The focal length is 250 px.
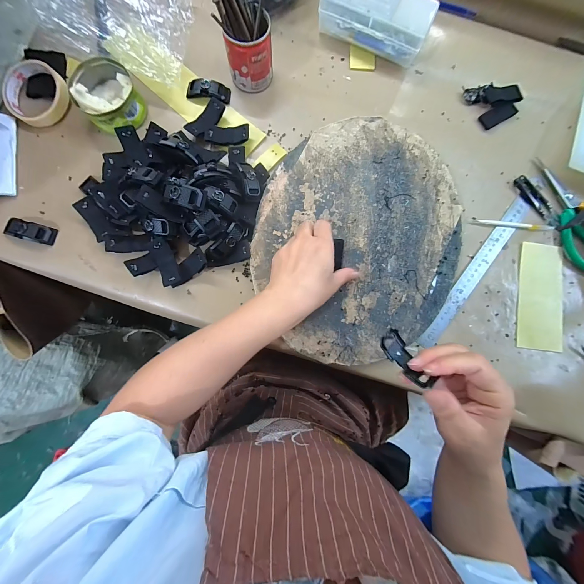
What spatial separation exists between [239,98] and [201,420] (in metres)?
0.517

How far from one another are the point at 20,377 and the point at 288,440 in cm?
77.0

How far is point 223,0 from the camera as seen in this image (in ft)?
1.031

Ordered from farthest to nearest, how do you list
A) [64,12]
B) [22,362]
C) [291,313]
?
[22,362] > [64,12] > [291,313]

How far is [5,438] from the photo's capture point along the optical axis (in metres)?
0.665

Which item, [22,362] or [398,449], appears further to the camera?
[22,362]

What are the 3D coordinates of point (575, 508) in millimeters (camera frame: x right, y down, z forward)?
(1148, 877, 1001)

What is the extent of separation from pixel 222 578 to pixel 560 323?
505 millimetres

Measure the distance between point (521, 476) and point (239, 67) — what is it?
1.619 meters

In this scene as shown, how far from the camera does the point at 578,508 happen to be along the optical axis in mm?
992

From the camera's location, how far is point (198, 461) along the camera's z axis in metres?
0.225

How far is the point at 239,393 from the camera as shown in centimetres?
40.4

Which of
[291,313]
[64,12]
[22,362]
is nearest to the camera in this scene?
[291,313]

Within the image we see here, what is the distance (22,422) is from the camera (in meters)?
0.649

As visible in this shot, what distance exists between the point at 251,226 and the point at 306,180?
105 millimetres

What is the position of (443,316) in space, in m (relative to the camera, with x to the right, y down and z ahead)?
(0.220, 0.035, 0.359)

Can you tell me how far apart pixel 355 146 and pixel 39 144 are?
47.7 cm

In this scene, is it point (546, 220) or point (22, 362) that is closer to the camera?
point (546, 220)

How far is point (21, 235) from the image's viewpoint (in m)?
0.341

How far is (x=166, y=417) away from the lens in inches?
10.12

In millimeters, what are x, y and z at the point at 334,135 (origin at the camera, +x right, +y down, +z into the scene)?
(64, -234, 372)

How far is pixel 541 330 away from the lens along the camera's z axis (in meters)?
0.368

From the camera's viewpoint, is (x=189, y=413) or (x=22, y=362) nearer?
(x=189, y=413)
